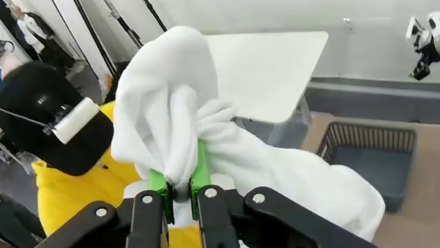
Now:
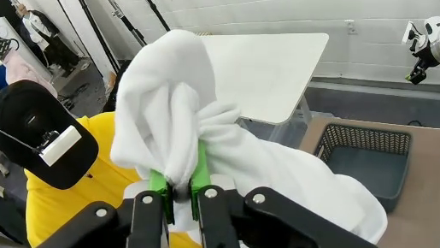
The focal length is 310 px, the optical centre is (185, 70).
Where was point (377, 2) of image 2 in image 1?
[375, 1]
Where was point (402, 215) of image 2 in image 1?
[407, 214]
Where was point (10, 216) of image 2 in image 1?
[7, 220]
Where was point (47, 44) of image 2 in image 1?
[42, 46]
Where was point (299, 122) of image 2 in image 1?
[298, 123]
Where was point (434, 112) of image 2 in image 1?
[433, 110]
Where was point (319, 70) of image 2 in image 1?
[318, 70]
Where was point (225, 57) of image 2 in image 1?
[224, 57]
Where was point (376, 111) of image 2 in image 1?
[375, 110]
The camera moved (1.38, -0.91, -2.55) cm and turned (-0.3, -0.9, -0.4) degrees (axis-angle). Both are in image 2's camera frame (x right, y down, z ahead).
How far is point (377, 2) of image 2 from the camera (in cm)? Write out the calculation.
In image 1: (375, 1)
Lens distortion: too large to triangulate
Depth ≈ 159.9 cm
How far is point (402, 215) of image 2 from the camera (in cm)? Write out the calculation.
In image 1: (407, 214)
Lens distortion: too large to triangulate
Depth ≈ 66.0 cm
